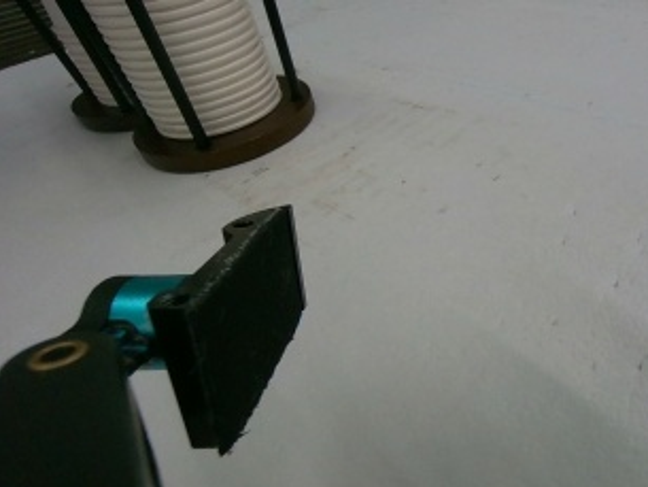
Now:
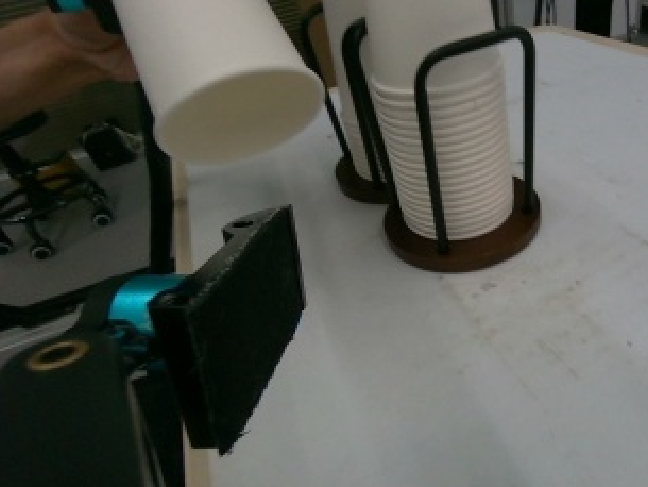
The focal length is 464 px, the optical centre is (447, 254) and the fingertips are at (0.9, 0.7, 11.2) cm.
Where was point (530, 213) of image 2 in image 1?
[299, 99]
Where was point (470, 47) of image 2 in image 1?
out of view
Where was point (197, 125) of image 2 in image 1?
out of view
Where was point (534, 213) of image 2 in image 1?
[304, 99]
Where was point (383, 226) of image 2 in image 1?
[134, 146]
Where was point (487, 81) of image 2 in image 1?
out of view
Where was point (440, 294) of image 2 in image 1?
[206, 189]
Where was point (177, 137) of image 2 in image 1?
out of view
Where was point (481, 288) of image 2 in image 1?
[252, 174]
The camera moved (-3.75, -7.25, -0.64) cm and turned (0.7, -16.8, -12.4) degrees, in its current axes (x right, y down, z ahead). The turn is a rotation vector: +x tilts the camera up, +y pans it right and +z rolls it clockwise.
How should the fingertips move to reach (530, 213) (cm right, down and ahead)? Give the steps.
Same point in image 1: (299, 99)
Lens distortion: small
Without the rotation = (299, 99) rotated by (-0.7, 16.8, 12.4) degrees = (473, 98)
Disparity in y = 98 - 213 = -115 px
Pixels from centre = 98 - 254 = -156 px
Depth = (focal length · move down - pixels from centre · move ahead) / disparity = (464 · (-7.25) - (-156) · (-0.64)) / (-115) = (-3364 - 99.84) / (-115) = -3463.84 / (-115) = 30.1 cm
Right of the camera = (x - centre x) · depth / focal length = (530 - 447) · 30.1 / 464 = 5.4 cm
Down from the camera = (y - centre y) · depth / focal length = (213 - 254) · 30.1 / 464 = -2.7 cm
Offset = (right, down, depth) - fingertips = (5.4, -2.7, 30.1) - (0.9, 0.7, 11.2) = (4.5, -3.4, 18.9) cm
Between the fingers? no
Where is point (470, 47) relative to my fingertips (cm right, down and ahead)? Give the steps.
Same point in image 1: out of view, so can't triangulate
Depth by eye ≈ 21.0 cm
Right of the camera = (x - centre x) · depth / focal length = (470 - 447) · 21.0 / 464 = 1.0 cm
Down from the camera = (y - centre y) · depth / focal length = (47 - 254) · 21.0 / 464 = -9.4 cm
Offset = (right, down, depth) - fingertips = (1.0, -9.4, 21.0) - (0.9, 0.7, 11.2) = (0.1, -10.1, 9.8) cm
Between the fingers? no
